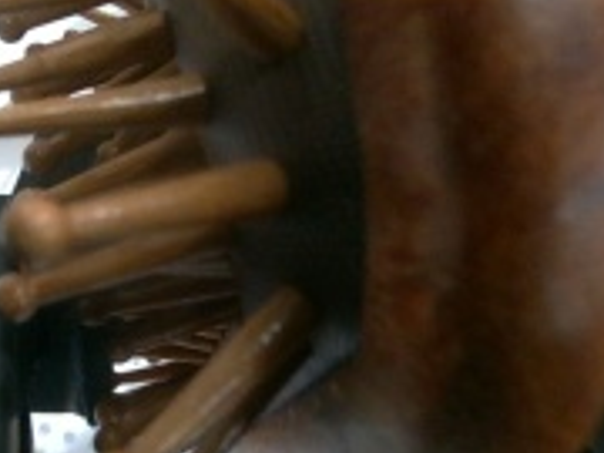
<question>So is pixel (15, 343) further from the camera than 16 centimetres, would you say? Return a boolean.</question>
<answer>false</answer>
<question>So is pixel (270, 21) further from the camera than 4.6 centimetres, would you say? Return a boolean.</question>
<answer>true</answer>
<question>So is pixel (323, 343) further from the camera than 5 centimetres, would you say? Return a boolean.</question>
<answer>true</answer>
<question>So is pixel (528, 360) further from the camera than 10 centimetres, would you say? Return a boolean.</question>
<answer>false</answer>
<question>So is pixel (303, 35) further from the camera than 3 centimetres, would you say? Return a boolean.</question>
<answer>true</answer>
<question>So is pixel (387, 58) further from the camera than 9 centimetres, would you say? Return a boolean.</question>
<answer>false</answer>
